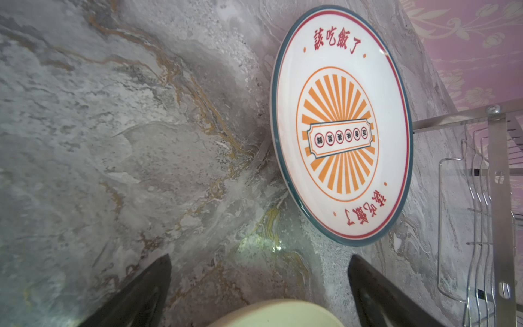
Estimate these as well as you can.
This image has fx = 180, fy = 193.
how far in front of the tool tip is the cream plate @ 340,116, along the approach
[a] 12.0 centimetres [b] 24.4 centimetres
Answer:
[a] 12.0 centimetres
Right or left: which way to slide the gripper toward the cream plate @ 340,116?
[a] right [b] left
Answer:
[a] right
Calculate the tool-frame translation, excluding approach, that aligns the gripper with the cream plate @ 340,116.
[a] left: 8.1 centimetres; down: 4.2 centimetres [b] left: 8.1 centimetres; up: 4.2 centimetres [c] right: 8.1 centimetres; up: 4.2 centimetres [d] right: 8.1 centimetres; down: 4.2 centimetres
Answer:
[c] right: 8.1 centimetres; up: 4.2 centimetres
